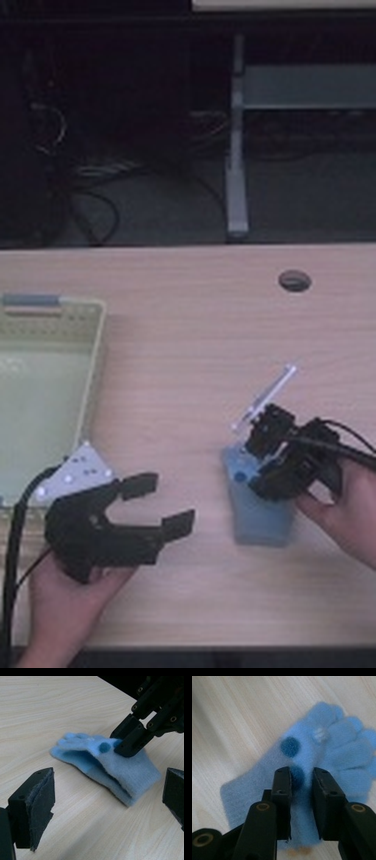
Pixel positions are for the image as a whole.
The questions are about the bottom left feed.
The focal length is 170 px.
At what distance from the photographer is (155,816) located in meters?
0.19

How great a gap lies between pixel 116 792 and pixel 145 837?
0.06m

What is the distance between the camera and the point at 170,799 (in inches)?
3.64

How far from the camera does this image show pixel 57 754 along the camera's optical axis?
209 mm

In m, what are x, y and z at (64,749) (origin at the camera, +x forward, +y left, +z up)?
(0.209, 0.034, 0.023)

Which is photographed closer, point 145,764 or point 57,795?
point 57,795

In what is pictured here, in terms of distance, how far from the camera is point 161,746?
1.068 feet

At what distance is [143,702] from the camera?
0.18m

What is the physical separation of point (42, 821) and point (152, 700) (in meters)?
0.17

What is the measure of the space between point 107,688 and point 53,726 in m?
0.29

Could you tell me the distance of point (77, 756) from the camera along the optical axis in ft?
0.68

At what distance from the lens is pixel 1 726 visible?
220 millimetres

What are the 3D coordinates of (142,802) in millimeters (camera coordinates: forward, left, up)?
(203, -62, -43)

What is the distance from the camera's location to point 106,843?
153 millimetres

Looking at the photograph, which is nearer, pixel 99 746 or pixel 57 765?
pixel 99 746

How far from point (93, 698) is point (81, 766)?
0.809 feet

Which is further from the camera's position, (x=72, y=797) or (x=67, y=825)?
(x=72, y=797)
